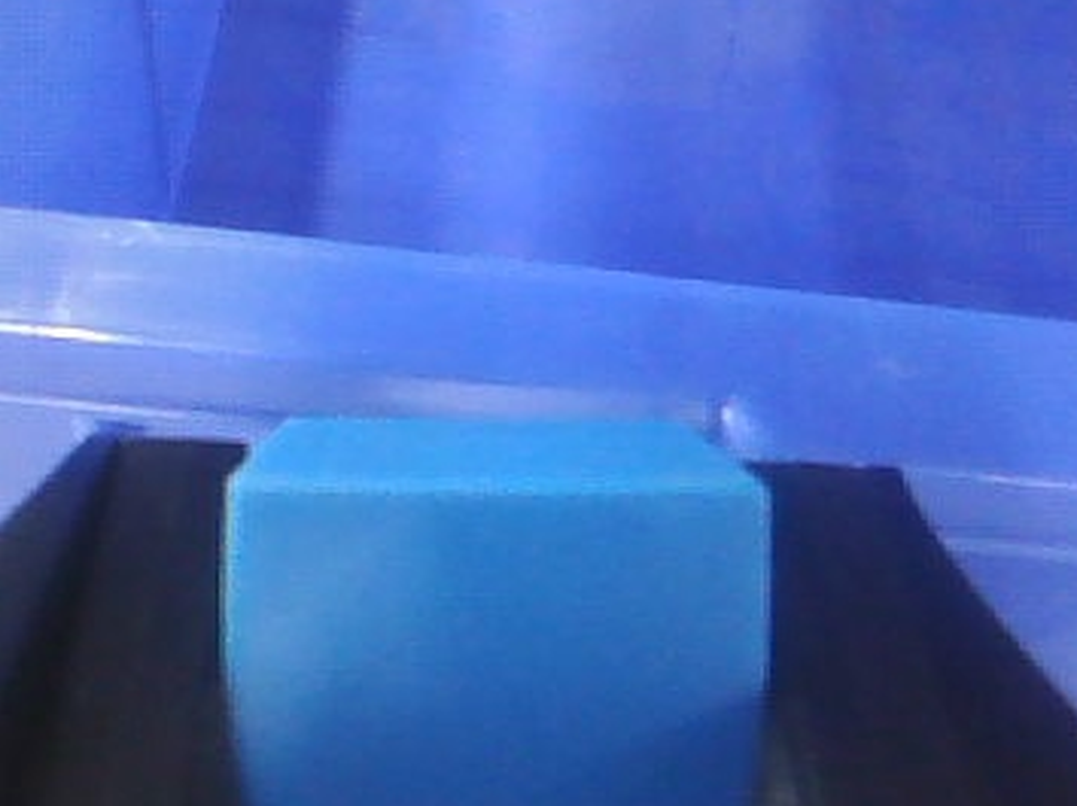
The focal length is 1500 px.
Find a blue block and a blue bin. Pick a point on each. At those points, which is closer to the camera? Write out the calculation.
Blue block: at (500, 628), depth ≈ 9.3 cm
Blue bin: at (810, 13), depth ≈ 45.0 cm
Depths: 9.3 < 45.0
Closer to the camera: blue block
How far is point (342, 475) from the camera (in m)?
0.093
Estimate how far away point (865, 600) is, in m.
0.098
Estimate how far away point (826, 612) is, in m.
0.097
